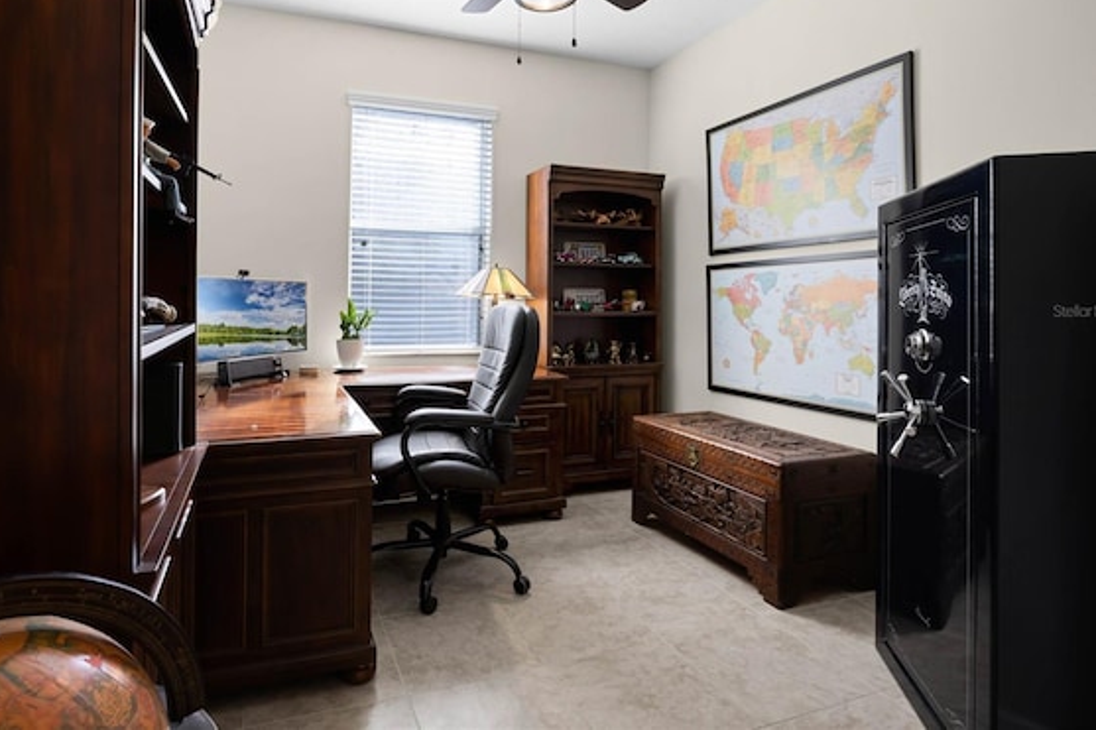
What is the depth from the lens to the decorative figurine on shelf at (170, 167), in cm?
161.1
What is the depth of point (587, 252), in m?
4.37
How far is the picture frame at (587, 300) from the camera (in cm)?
435.9
